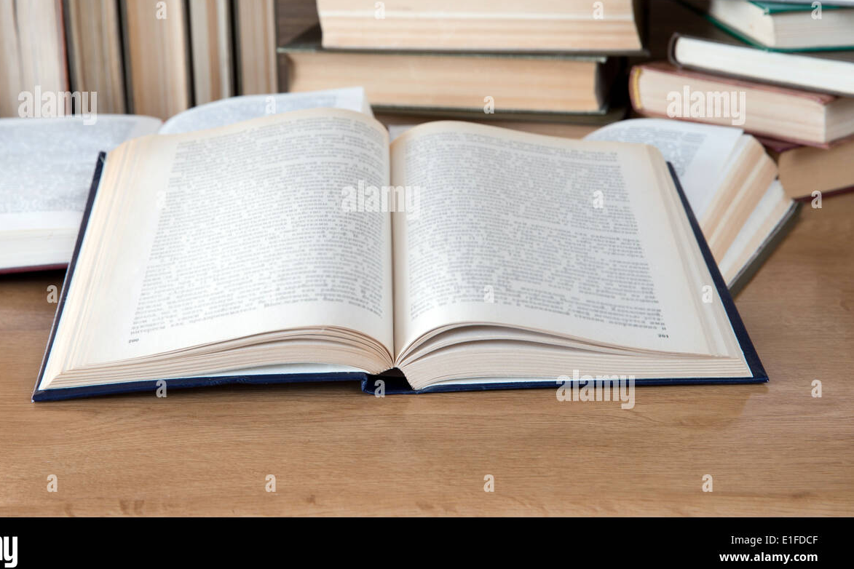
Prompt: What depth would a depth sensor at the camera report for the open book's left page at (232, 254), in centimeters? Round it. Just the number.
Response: 56

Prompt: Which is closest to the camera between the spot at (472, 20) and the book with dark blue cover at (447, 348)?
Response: book with dark blue cover at (447, 348)

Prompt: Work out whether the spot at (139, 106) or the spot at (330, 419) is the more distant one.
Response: spot at (139, 106)

